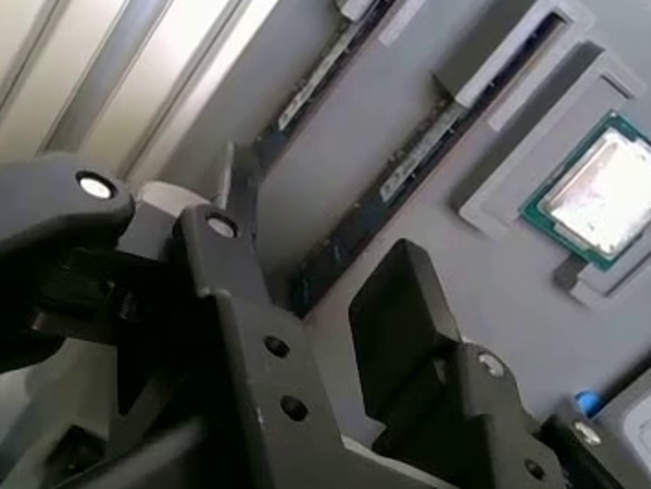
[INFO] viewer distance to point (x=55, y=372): 24.3cm.
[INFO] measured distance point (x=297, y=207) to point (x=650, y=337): 13.0cm.
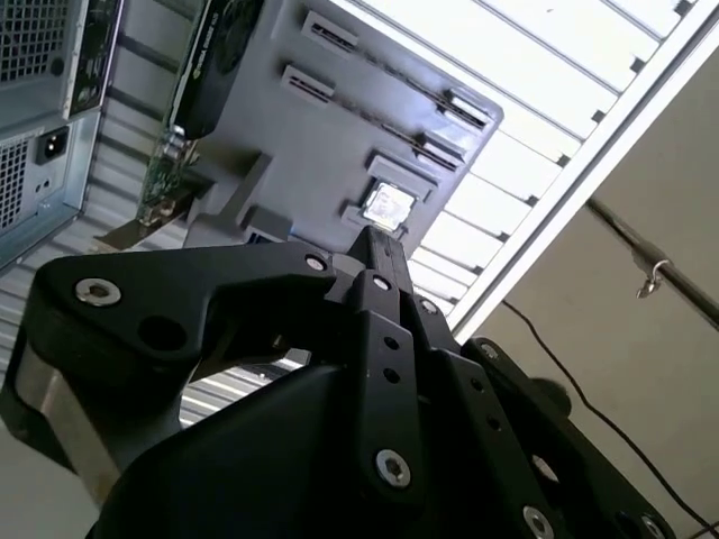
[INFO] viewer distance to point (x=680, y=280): 47.2cm.
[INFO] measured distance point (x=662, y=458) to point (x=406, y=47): 216.1cm.
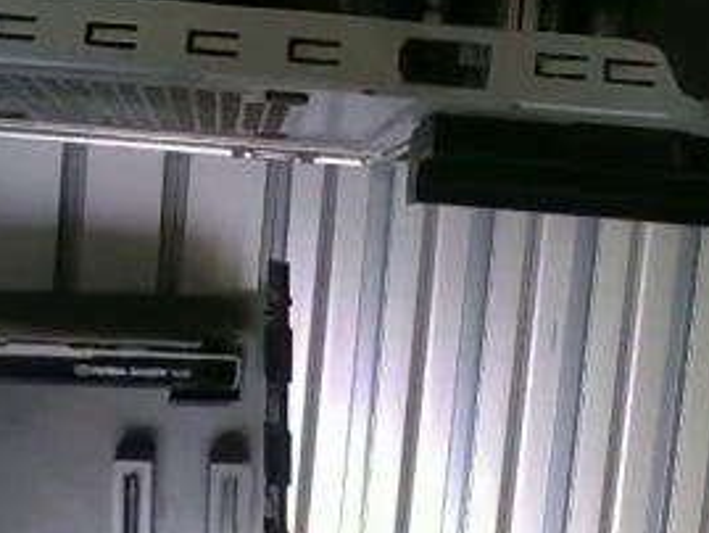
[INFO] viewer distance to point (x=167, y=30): 22.5cm.
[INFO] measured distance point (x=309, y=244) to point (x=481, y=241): 6.5cm.
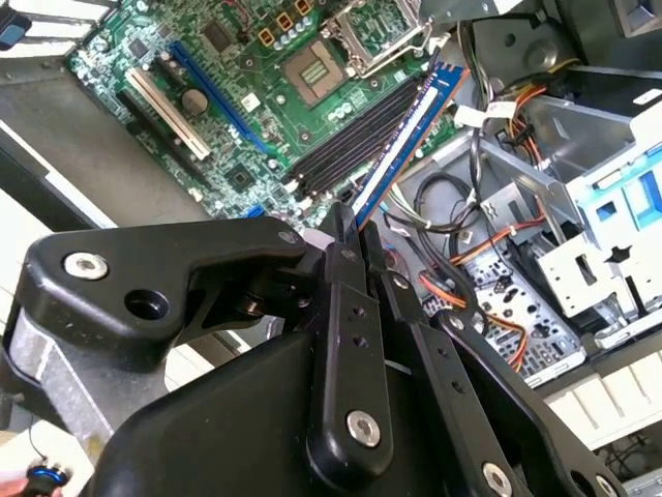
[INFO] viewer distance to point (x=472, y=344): 10.8cm.
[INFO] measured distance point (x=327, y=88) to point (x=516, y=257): 24.7cm.
